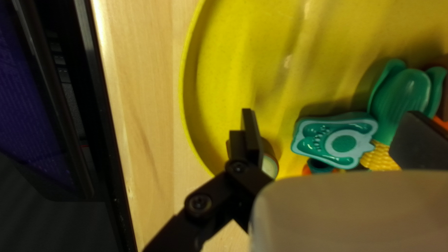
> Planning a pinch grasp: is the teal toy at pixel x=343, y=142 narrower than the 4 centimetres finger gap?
no
